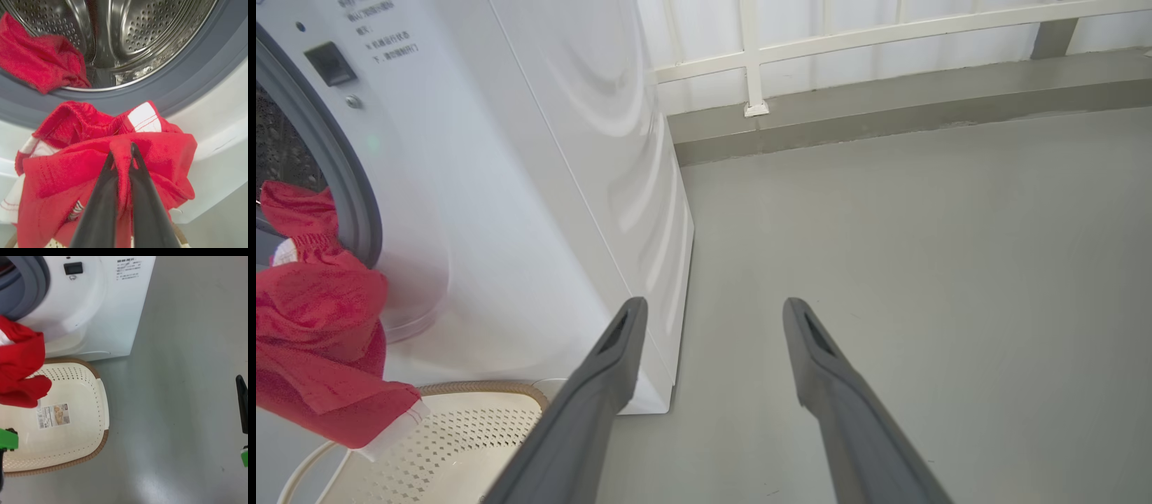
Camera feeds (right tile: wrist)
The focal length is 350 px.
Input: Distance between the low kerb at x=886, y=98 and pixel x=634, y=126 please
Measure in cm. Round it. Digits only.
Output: 77
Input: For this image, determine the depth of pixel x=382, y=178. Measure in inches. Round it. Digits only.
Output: 9
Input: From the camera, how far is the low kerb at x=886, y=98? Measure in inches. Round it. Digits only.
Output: 34
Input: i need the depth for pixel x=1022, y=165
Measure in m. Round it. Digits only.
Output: 0.66
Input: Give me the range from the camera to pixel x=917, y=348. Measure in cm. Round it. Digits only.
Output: 44
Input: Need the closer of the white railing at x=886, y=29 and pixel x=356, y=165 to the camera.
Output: pixel x=356, y=165
